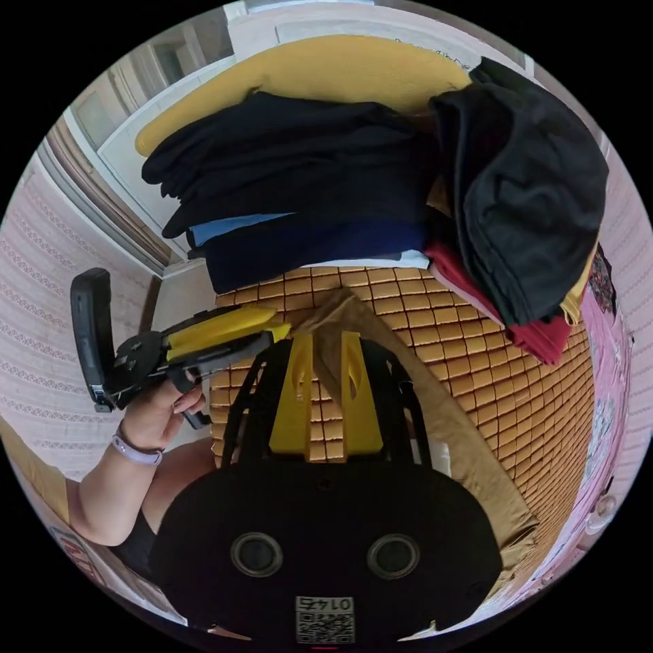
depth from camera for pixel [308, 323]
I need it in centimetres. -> 22.9 centimetres
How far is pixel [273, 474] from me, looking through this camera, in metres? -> 0.046 metres
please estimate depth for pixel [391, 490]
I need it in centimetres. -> 4.1 centimetres
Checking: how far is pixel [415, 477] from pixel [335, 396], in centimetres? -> 15.7 centimetres
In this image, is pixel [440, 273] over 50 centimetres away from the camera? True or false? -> false
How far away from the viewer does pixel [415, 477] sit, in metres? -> 0.043 metres
